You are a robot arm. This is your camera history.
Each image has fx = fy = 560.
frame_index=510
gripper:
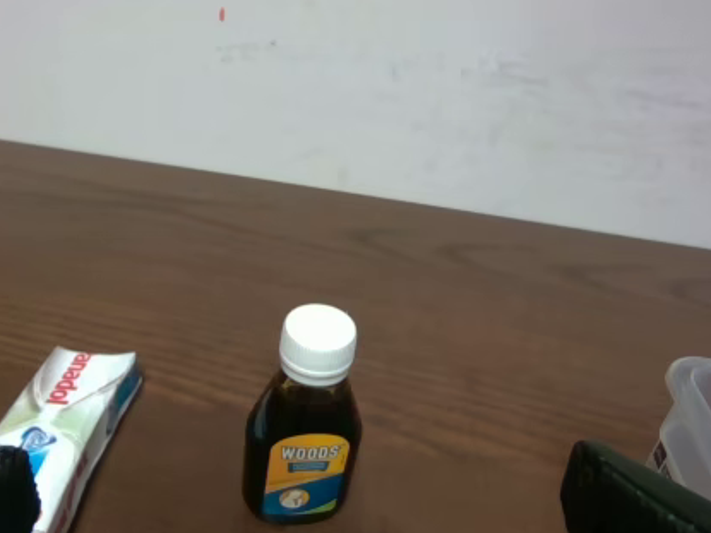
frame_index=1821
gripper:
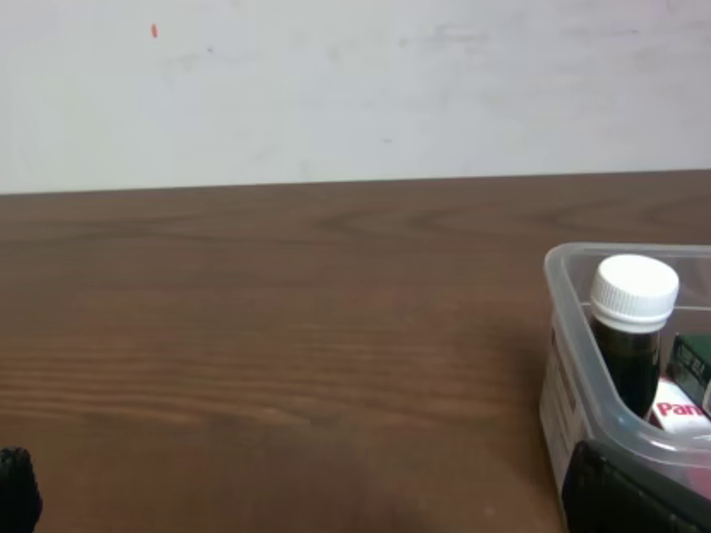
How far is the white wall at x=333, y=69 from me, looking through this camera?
about 549 millimeters

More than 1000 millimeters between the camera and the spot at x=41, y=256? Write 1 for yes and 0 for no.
0

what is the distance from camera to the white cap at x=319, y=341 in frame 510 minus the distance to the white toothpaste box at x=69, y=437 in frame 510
about -32 millimeters

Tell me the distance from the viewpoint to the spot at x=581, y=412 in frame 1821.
about 224 millimeters

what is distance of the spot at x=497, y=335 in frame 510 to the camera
about 430 millimeters

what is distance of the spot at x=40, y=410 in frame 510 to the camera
about 257 millimeters

